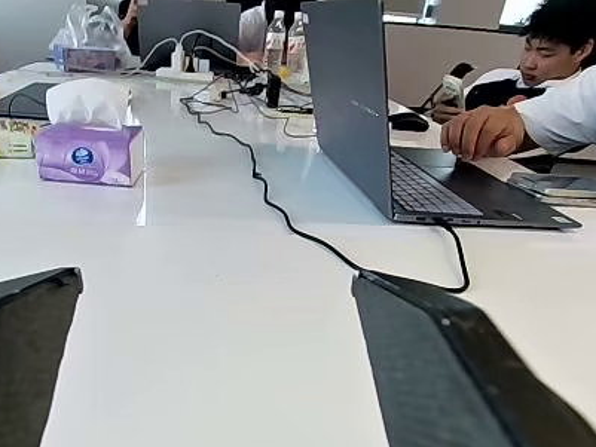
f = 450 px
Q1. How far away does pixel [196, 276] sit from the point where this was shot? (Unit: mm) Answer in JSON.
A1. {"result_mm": 381}

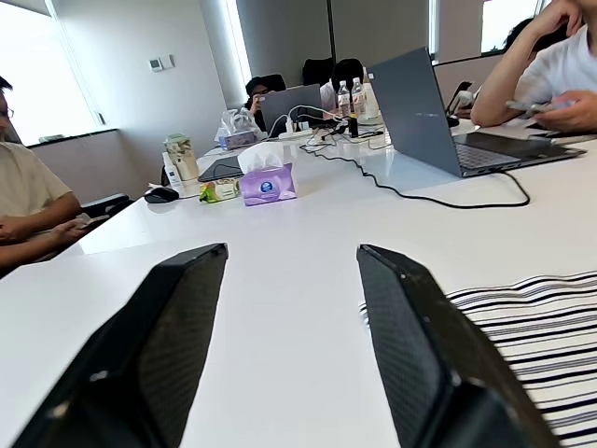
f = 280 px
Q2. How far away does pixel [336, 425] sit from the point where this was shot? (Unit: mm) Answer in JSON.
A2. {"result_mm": 192}

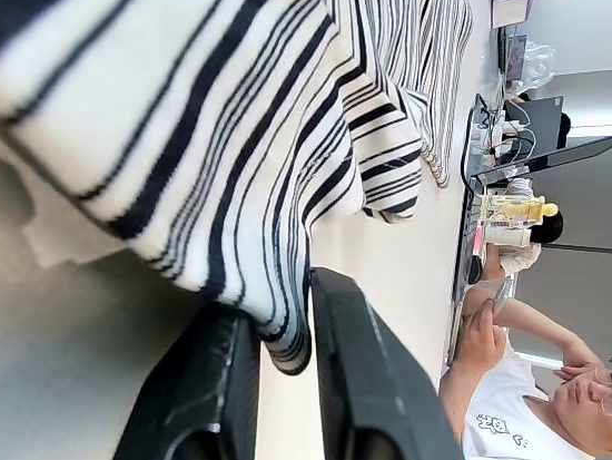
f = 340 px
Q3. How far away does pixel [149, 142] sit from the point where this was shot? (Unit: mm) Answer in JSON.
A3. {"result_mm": 59}

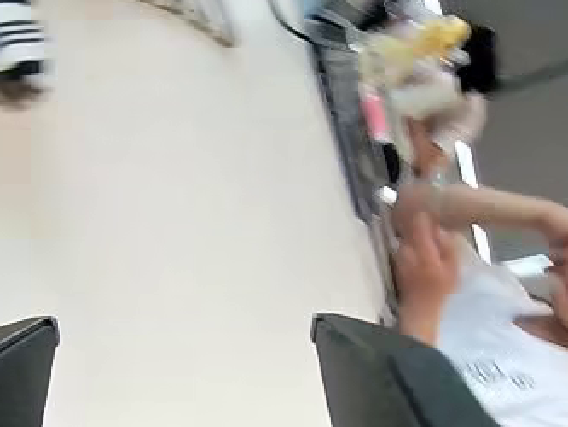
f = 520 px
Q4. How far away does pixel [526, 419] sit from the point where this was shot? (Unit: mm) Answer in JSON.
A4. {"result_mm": 778}

